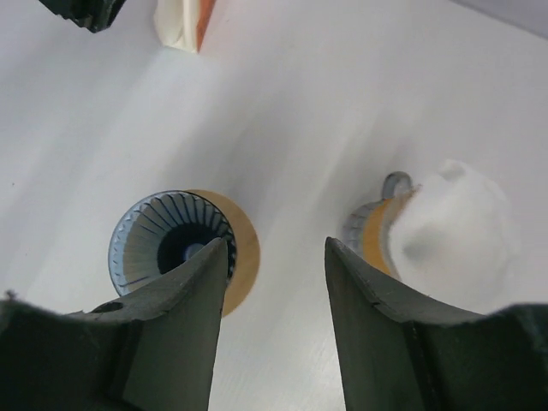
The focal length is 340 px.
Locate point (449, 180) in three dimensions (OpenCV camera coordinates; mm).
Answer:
(130, -21, 252)

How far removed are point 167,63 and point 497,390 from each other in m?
0.54

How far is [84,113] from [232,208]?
32.0 centimetres

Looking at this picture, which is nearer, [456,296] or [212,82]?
[456,296]

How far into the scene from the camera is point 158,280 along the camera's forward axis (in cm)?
9.5

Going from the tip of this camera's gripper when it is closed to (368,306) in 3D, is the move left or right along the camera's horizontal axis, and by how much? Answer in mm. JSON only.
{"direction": "right", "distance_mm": 23}

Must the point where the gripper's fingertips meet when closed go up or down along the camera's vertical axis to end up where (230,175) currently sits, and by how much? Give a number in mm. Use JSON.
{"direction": "up", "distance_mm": 61}

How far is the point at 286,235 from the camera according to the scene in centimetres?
43.3

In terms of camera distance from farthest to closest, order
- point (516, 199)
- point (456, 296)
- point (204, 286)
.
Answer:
point (516, 199), point (456, 296), point (204, 286)

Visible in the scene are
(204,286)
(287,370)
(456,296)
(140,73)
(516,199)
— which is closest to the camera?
(204,286)

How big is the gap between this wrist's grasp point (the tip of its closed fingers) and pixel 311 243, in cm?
28.6

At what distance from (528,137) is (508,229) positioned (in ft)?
0.91

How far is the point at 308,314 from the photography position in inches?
16.31

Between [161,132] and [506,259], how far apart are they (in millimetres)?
422

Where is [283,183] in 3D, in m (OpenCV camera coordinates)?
(0.008, -0.032, 0.446)

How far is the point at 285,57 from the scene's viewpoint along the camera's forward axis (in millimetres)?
481

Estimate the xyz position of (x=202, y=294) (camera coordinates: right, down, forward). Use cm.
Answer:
(-2.3, 2.6, 10.0)

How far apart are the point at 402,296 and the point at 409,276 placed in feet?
0.62

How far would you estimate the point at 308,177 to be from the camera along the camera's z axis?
1.464ft

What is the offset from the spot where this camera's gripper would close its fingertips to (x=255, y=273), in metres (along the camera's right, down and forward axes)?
(-0.018, 0.041, 0.143)

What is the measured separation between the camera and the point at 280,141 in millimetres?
457

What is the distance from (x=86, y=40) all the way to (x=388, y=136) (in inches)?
18.25

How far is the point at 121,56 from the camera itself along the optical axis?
0.49 metres

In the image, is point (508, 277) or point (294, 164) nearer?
point (508, 277)

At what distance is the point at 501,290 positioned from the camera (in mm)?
242

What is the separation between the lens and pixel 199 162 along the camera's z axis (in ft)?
1.49
